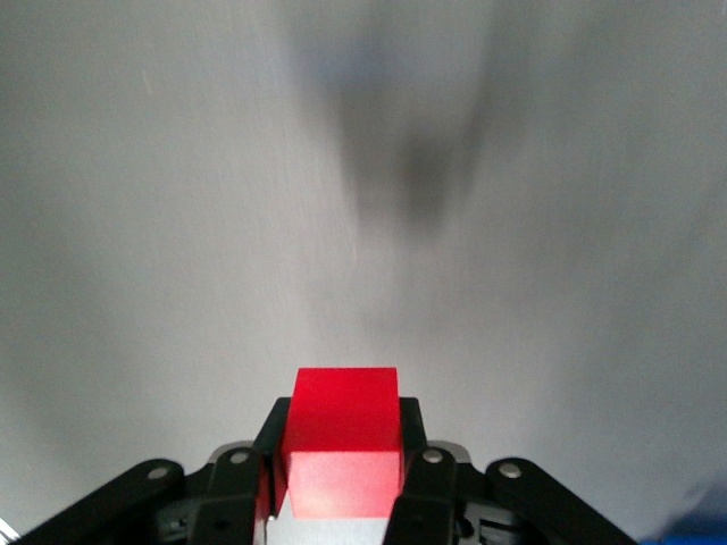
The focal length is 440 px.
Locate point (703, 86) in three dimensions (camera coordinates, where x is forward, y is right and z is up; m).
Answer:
(0.158, 0.122, 0.068)

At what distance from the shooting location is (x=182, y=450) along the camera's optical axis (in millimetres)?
308

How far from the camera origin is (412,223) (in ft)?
0.640

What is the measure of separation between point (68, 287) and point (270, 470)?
0.558 ft

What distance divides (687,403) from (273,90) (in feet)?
0.925

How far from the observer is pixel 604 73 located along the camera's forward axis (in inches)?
6.17

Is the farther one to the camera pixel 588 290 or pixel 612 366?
pixel 612 366

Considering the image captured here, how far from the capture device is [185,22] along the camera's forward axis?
15.3cm

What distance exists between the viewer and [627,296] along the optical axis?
213mm

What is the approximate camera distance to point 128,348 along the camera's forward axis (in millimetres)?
250

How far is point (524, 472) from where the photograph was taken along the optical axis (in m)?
0.106

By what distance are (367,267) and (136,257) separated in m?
0.112

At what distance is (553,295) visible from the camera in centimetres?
21.5

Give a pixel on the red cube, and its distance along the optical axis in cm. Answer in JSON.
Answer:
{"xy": [344, 438], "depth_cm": 12.6}

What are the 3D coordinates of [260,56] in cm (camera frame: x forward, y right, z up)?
(15.9, -3.8, 7.9)

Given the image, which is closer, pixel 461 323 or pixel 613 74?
pixel 613 74

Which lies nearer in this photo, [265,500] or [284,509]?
[265,500]

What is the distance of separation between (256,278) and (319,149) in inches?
2.94
